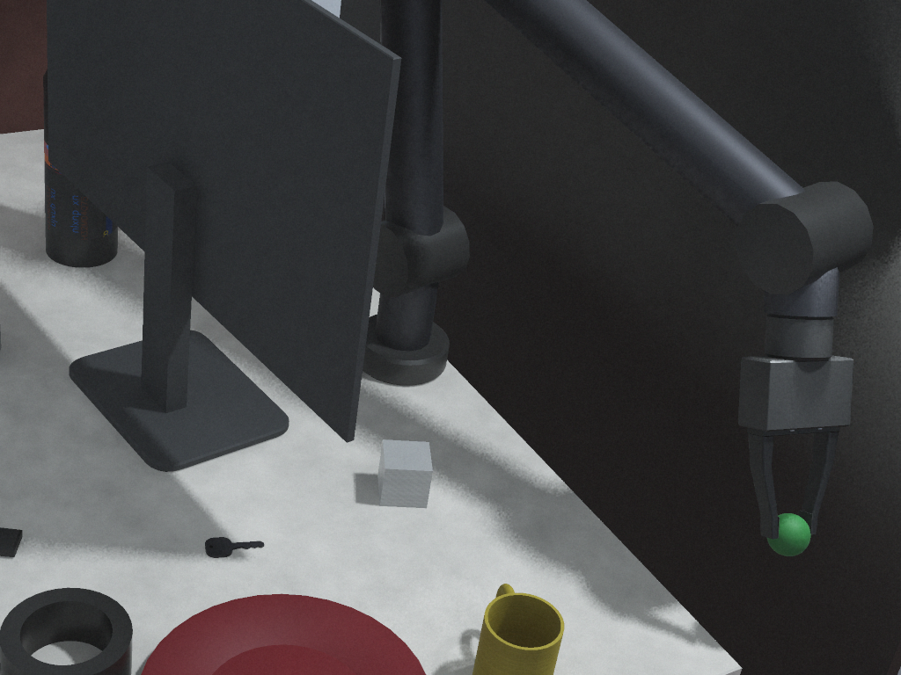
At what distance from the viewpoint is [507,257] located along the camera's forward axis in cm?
203.1

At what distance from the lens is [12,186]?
6.494ft

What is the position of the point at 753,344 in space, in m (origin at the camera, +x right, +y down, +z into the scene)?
(0.334, 0.007, 1.636)

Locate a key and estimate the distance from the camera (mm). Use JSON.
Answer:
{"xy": [226, 547], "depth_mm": 1438}

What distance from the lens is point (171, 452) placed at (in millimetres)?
1539

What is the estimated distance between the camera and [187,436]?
5.133 ft

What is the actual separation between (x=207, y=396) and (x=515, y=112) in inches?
23.54

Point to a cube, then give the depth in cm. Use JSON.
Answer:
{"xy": [405, 474], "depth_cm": 150.7}

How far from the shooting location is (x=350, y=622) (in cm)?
136.1

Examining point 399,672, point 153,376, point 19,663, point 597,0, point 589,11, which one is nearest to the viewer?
point 19,663

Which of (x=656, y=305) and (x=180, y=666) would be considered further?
(x=656, y=305)

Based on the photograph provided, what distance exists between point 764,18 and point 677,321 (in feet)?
1.243

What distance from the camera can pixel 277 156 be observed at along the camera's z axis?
1331 millimetres

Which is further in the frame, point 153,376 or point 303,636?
point 153,376

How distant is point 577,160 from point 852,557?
0.598 m

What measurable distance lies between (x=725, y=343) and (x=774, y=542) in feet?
1.184

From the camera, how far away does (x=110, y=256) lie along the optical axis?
1851 mm

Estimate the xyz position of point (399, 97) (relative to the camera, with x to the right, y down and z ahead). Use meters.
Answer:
(-0.055, -0.255, 1.574)

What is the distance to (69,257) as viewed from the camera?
1.825m
